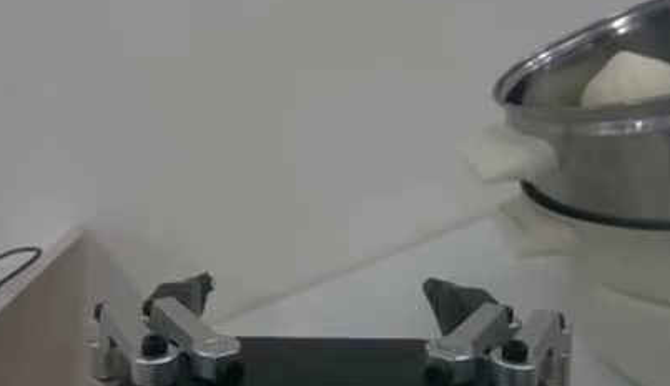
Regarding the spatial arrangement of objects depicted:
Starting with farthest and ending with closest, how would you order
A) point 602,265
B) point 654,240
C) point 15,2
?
point 15,2, point 602,265, point 654,240

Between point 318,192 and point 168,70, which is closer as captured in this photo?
point 168,70

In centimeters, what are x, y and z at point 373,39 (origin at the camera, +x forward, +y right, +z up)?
(65.9, 4.6, 18.7)

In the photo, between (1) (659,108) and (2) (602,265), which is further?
(2) (602,265)

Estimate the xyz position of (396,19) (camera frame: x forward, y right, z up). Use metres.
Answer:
(0.653, 0.073, 0.210)

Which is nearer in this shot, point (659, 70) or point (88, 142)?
point (659, 70)

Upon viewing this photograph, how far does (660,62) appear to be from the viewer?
0.448m

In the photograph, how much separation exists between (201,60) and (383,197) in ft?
0.943

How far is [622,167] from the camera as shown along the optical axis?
30.9 centimetres

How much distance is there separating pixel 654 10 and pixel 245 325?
0.561 meters

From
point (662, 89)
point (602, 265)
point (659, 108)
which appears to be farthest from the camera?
point (662, 89)

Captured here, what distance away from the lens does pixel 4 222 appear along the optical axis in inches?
27.70

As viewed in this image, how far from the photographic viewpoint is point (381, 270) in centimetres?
70.4

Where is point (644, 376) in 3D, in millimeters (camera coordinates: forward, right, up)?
(387, 206, -122)

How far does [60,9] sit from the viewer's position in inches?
25.01

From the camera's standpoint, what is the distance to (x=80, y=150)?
683 mm

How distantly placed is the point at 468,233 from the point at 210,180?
0.334m

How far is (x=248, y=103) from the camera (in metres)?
0.675

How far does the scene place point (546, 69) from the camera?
469 mm

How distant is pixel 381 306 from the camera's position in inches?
24.86

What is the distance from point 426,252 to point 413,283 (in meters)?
0.068

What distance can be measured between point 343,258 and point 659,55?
0.427 metres

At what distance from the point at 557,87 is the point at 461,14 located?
0.741 feet
